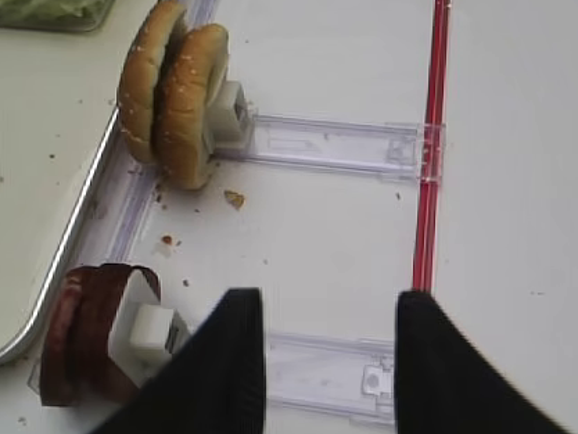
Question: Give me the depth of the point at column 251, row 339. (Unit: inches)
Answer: 4.1 inches

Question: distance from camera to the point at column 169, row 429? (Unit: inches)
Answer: 3.1 inches

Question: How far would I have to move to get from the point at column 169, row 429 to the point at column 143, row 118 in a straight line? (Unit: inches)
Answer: 10.7 inches

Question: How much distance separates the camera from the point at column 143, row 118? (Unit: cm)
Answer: 33.6 centimeters

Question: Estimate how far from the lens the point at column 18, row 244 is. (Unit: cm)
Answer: 38.6 centimeters

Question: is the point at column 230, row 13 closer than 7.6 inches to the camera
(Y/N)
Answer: N

